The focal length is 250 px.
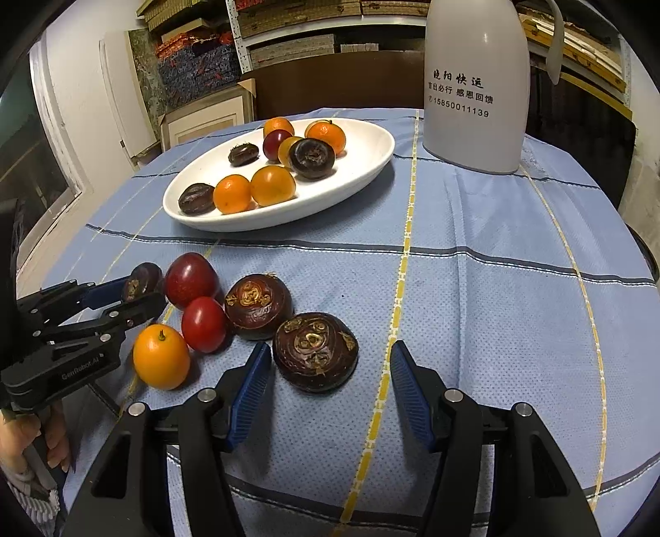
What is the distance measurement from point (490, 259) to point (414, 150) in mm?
199

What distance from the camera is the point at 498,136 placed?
0.202 m

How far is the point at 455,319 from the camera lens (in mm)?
133

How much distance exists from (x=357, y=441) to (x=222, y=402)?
0.213 feet

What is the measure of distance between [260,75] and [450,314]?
3.974 ft

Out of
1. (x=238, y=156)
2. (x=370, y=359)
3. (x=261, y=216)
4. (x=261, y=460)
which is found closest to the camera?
(x=261, y=460)

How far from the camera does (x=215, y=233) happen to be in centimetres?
21.7

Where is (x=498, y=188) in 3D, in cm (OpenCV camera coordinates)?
(17.9, -9.9, 21.6)

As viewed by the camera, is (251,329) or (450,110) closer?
(251,329)

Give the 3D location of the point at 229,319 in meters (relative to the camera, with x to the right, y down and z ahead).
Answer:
(-0.057, 0.021, 0.133)

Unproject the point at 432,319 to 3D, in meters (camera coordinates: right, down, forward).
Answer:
(0.057, 0.022, 0.136)

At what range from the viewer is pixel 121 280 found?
0.528ft

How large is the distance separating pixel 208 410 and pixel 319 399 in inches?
2.42

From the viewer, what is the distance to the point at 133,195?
1.165 feet

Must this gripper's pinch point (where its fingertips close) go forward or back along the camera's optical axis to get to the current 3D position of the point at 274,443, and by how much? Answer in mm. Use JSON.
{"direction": "back", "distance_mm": 26}

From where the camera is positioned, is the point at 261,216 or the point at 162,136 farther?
the point at 162,136

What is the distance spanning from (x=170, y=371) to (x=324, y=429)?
0.280 ft

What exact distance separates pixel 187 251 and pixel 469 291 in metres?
0.232

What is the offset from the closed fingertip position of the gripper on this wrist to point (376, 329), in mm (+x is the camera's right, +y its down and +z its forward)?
(24, -10, 9)

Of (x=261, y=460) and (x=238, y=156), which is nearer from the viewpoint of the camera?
(x=261, y=460)

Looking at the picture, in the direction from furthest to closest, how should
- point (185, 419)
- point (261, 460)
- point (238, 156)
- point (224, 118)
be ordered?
point (224, 118) → point (238, 156) → point (261, 460) → point (185, 419)

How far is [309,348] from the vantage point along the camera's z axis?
113 millimetres

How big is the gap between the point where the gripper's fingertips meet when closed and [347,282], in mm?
49

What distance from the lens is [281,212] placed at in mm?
167

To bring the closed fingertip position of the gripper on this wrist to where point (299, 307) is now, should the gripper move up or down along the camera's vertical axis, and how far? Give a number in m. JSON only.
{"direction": "up", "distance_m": 0.021}

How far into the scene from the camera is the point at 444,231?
0.181m

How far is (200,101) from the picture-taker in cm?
90.6
